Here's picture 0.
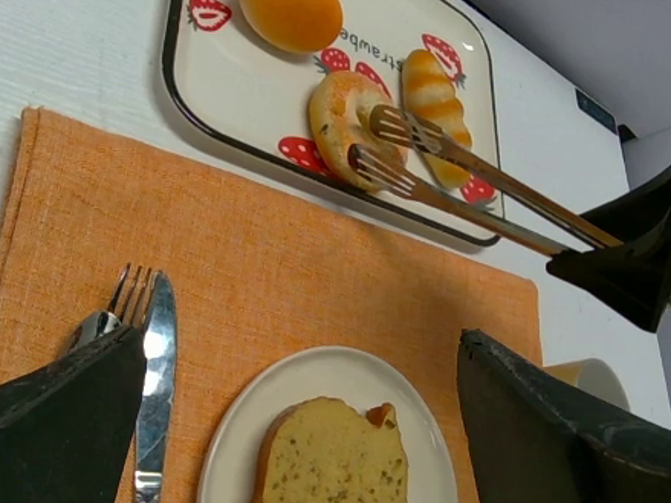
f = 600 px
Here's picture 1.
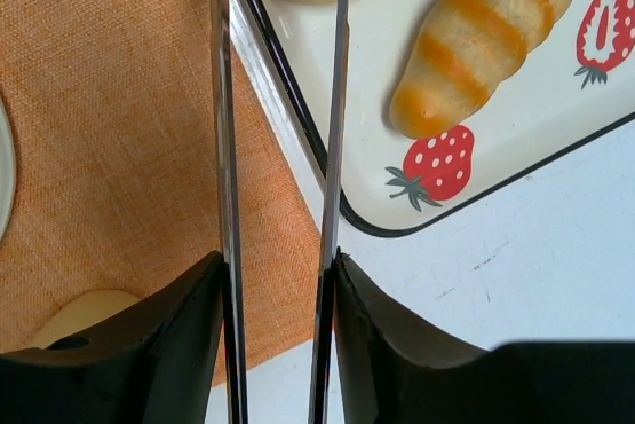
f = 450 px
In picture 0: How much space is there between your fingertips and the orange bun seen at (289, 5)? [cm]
35 cm
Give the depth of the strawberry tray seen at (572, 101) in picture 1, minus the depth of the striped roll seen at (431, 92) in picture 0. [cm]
-23 cm
